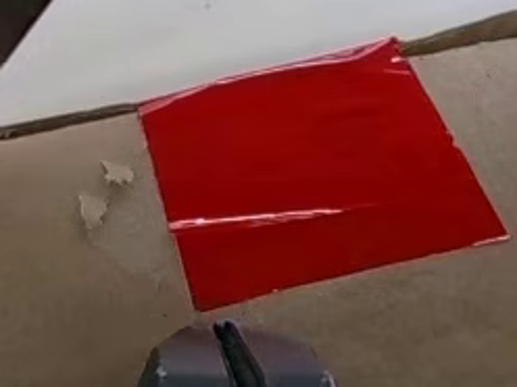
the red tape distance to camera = 13 centimeters
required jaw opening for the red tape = 5 centimeters
